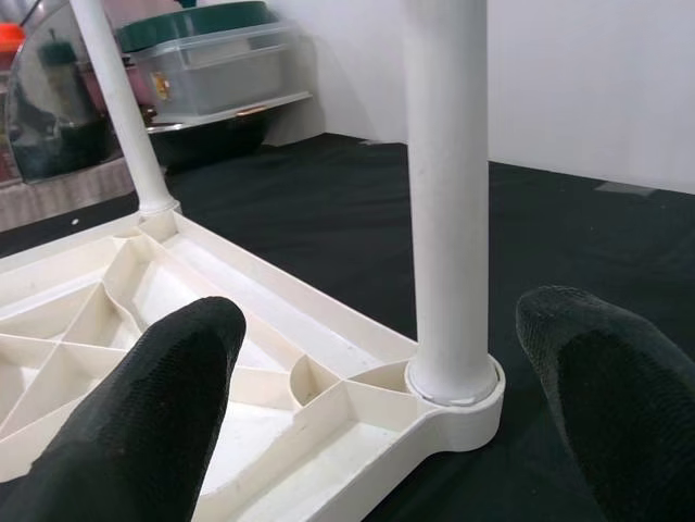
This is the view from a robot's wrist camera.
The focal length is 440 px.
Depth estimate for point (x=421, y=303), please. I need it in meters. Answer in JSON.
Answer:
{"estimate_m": 0.230}
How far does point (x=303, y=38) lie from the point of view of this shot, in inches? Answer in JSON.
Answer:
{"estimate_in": 36.4}
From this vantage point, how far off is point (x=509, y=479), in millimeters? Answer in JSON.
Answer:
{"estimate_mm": 219}
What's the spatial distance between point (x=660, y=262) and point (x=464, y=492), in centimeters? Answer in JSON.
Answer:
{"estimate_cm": 28.5}
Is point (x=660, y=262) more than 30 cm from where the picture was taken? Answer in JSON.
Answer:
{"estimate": true}
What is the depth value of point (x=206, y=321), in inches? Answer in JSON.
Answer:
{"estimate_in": 3.4}
